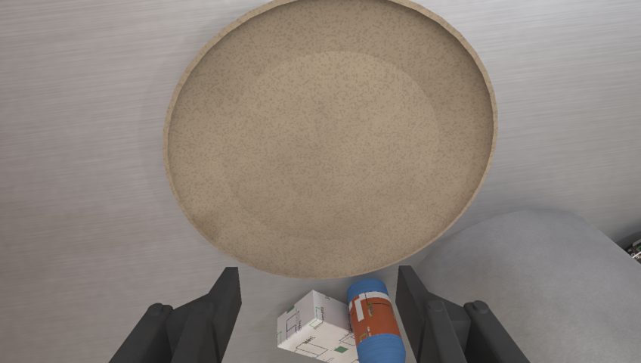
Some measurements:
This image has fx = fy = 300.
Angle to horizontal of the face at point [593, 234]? Approximately 90 deg.
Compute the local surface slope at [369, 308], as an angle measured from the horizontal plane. Approximately 90 deg.
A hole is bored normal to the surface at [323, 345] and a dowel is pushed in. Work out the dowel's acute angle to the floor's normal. Approximately 0 deg.
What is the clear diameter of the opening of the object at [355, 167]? Approximately 21.0cm.
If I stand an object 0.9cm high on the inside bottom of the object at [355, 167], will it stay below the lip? Yes.
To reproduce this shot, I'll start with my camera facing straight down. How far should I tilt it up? Approximately 36 deg.
